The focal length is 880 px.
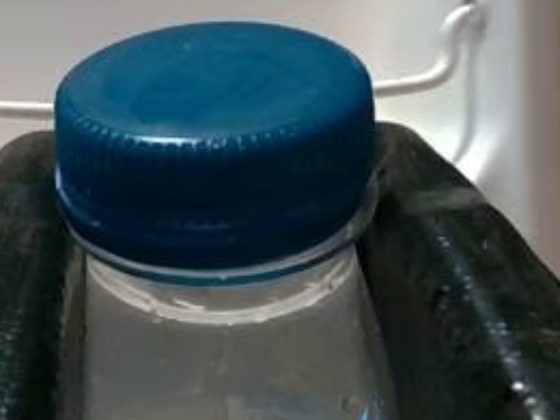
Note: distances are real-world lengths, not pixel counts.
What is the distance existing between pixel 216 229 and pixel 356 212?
1.4 centimetres

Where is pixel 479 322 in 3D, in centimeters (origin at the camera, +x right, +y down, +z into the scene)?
(1.4, 0.8, 6.8)

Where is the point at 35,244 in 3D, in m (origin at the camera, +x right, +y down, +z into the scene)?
(-0.020, 0.003, 0.071)

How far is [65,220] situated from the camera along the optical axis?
7.6cm

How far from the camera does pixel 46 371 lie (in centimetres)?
6.2

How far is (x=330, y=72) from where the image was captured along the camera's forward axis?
0.078 meters

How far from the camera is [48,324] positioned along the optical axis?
6.5cm

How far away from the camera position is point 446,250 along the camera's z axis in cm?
7.3

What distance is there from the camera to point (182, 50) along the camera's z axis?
82 mm

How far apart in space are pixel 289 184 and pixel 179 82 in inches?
0.55

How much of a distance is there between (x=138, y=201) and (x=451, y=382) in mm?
27

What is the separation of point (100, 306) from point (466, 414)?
31mm

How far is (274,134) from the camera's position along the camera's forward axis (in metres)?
0.069

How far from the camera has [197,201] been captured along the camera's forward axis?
0.069 m

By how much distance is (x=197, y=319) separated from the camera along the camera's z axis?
7.8cm

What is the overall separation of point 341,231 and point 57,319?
26 millimetres

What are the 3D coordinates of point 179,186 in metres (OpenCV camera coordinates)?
(-0.008, -0.002, 0.068)
